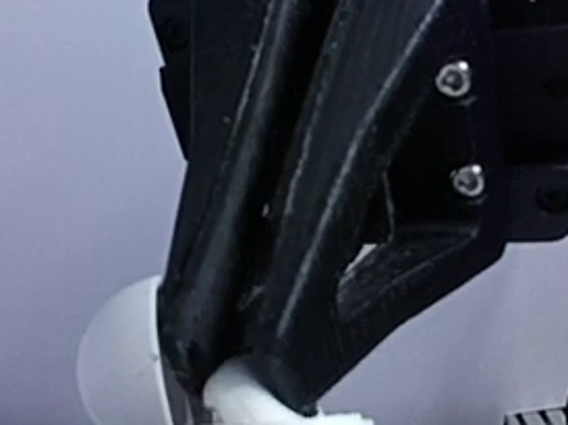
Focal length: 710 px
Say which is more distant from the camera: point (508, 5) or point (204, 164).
Point (508, 5).
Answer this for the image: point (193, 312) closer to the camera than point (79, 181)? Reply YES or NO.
YES.
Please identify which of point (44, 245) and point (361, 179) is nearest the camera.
Point (361, 179).
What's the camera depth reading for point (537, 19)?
About 0.134 m.
